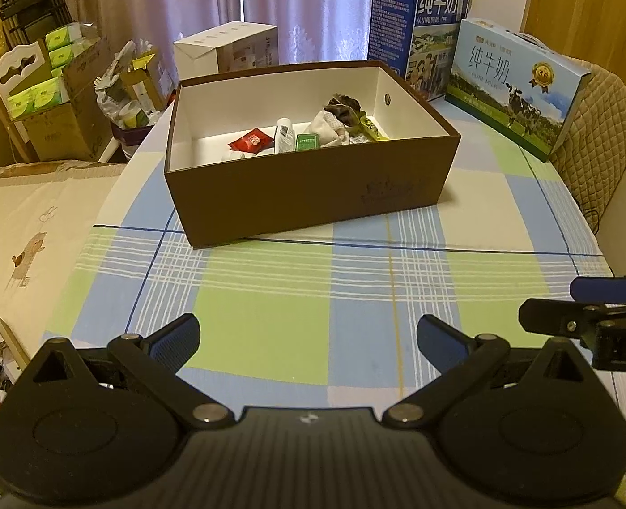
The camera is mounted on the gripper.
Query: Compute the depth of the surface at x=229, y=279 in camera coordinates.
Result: about 36.8 cm
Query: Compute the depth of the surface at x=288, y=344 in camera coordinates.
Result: about 32.3 cm
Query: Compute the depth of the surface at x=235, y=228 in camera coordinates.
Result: about 38.3 cm
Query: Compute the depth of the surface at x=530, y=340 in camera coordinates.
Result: about 31.8 cm
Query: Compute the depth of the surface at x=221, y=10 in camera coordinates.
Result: about 116.8 cm
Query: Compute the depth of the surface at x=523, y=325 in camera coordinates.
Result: about 15.8 cm
